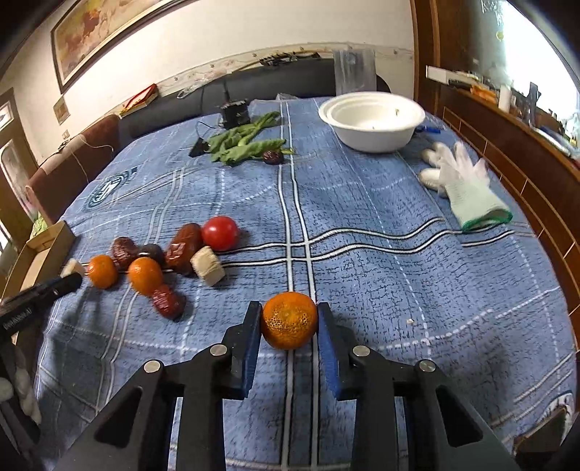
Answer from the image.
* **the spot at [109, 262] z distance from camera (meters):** 0.169
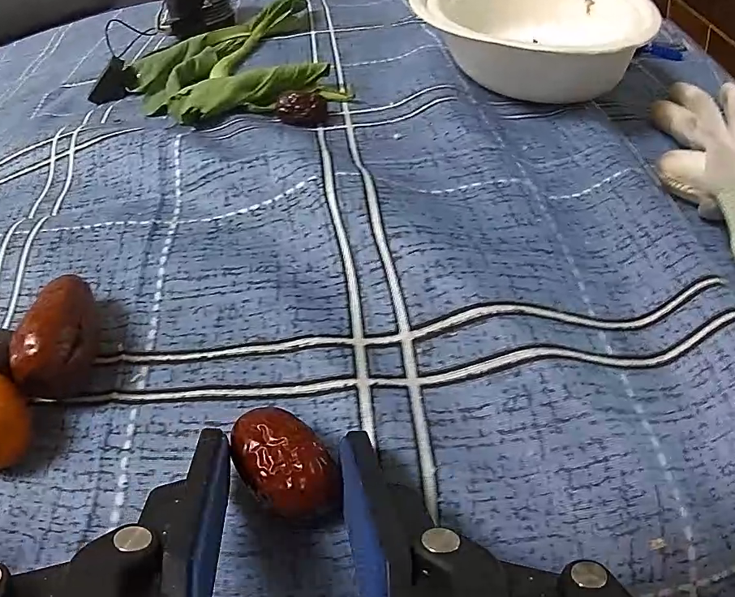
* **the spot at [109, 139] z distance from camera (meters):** 0.226
